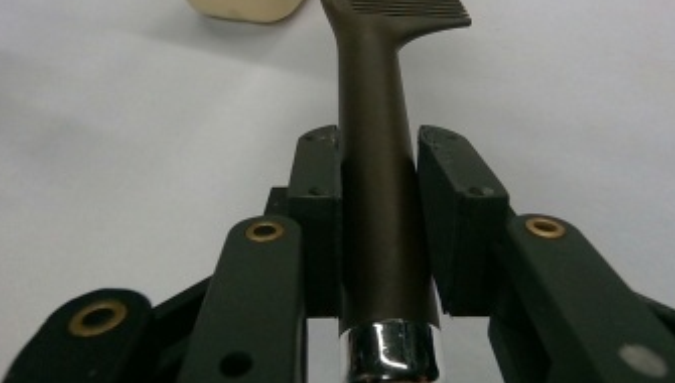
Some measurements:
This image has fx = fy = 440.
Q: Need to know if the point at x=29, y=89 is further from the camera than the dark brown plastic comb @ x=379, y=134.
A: yes
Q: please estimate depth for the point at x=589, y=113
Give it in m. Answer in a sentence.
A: Seen from the camera, the point at x=589, y=113 lies at a depth of 0.203 meters.
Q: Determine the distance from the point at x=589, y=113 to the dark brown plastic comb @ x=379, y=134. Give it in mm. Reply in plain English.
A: Straight-line distance, the point at x=589, y=113 to the dark brown plastic comb @ x=379, y=134: 154 millimeters.
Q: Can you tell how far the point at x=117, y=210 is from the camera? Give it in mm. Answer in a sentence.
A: Along the camera's viewing axis, the point at x=117, y=210 is 228 millimeters out.
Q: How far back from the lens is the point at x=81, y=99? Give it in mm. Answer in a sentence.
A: From the viewpoint of this photo, the point at x=81, y=99 is 276 millimeters away.
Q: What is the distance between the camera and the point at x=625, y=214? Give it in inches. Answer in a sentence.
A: From the lens, the point at x=625, y=214 is about 7.0 inches away.
